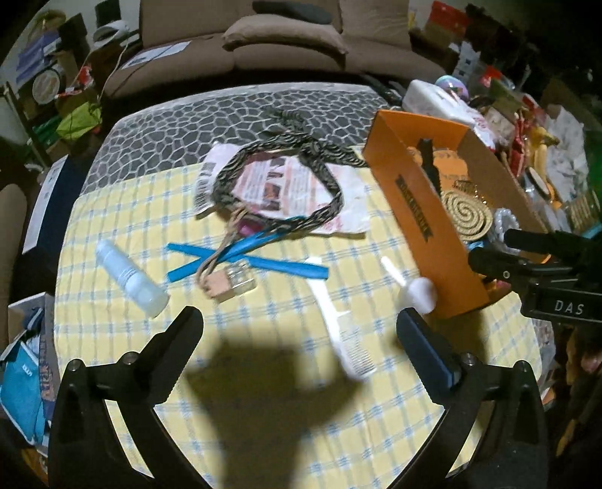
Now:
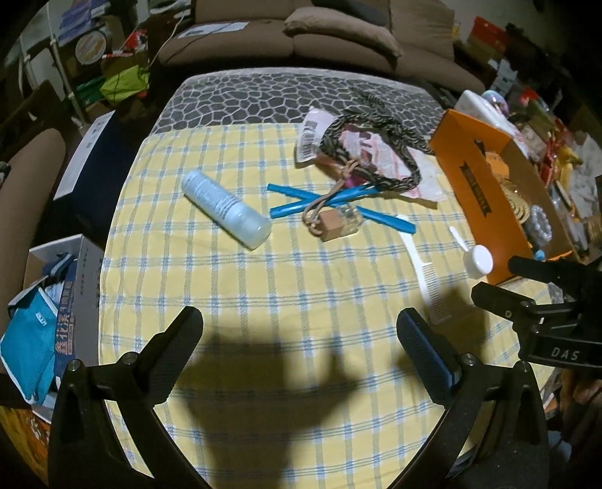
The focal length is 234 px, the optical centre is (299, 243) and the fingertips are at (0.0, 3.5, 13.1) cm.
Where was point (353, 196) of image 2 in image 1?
[249, 246]
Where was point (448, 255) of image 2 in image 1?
[376, 296]
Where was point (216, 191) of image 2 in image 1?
[119, 262]
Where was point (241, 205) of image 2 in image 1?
[138, 276]
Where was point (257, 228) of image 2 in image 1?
[149, 299]
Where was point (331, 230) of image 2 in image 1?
[219, 293]
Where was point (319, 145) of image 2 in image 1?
[211, 193]
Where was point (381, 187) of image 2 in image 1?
[281, 231]
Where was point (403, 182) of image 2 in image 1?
[311, 218]
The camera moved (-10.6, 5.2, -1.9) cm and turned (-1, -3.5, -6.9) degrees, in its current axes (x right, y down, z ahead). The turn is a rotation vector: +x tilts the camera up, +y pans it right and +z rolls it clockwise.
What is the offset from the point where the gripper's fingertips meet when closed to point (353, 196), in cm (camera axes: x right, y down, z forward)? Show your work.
Match in image 1: (249, 246)
Lens distortion: small
With the camera's turn undone = (249, 246) rotated by (1, 3.5, 6.9) degrees = (264, 237)
Parallax in x = 264 - 353 = -89 px
Pixels from centre = 264 - 299 = -35 px
Depth = (focal length · move right - pixels from centre · move ahead) / parallax = (234 · (-10.6) - (-35) · (-1.9)) / (-89) = (-2480.4 - 66.5) / (-89) = -2546.9 / (-89) = 28.6 cm
Right of the camera ≈ 6.9 cm
Down from the camera ≈ -6.0 cm
From the fingertips = (right, down, depth) - fingertips = (6.9, -6.0, 28.6) - (0.0, 3.5, 13.1) = (6.9, -9.5, 15.5) cm
Between the fingers? no
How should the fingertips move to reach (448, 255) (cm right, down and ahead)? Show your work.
Match in image 1: (376, 296)
Lens distortion: too large to triangulate
Depth by eye ≈ 27.1 cm
Right of the camera ≈ 20.3 cm
Down from the camera ≈ 1.7 cm
From the fingertips = (right, down, depth) - fingertips = (20.3, 1.7, 27.1) - (0.0, 3.5, 13.1) = (20.3, -1.8, 14.0) cm
Between the fingers? no
